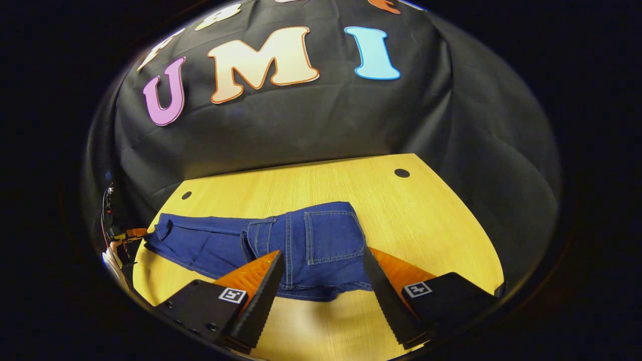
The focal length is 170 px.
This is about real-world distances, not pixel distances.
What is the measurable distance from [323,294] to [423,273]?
0.209 meters

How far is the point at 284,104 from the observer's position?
0.455 metres

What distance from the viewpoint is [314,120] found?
0.505m

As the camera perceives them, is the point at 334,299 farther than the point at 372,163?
No

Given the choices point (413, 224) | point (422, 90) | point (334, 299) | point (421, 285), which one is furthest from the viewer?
point (422, 90)

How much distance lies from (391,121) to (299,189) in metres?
0.443

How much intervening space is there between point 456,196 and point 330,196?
0.413m

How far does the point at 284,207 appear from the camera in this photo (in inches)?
17.47

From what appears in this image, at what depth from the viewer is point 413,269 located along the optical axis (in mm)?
91

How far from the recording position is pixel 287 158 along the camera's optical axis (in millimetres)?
601

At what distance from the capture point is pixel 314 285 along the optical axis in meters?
0.221

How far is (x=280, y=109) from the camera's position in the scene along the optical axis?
46.4cm

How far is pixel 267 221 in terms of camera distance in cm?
31.5

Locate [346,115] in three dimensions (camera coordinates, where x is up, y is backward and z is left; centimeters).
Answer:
(26.8, -50.1, -8.6)

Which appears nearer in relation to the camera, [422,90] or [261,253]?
[261,253]

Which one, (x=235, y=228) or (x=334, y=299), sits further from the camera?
(x=235, y=228)

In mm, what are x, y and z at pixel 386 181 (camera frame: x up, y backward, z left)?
(11, -487, -210)

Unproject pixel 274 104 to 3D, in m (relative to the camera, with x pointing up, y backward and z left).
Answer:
(0.297, -0.451, 0.155)

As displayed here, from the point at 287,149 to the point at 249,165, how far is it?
0.179 m

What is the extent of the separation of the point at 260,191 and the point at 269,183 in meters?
0.052

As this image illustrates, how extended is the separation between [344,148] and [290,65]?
0.401 m

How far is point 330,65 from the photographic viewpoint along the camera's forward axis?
1.233ft

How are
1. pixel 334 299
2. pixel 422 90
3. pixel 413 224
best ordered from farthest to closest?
1. pixel 422 90
2. pixel 413 224
3. pixel 334 299
